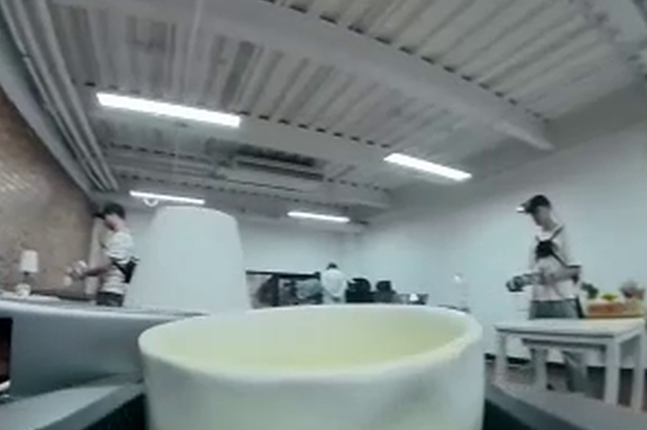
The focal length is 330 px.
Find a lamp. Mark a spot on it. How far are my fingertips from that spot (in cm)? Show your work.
Where the fingertips would meet: at (292, 367), depth ≈ 10.7 cm
Lamp: at (191, 251), depth ≈ 46.2 cm
Ahead = object depth − fingertip depth = 46.2 − 10.7 = 35.5 cm
Right of the fingertips ≈ -17.0 cm
Down from the fingertips ≈ 0.4 cm
Straight-line distance = √(ahead² + right² + down²) = √(35.5² + (-17.0)² + 0.4²) = 39.4 cm
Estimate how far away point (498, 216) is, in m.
3.854
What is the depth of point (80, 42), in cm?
226.0
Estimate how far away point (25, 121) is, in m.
2.343
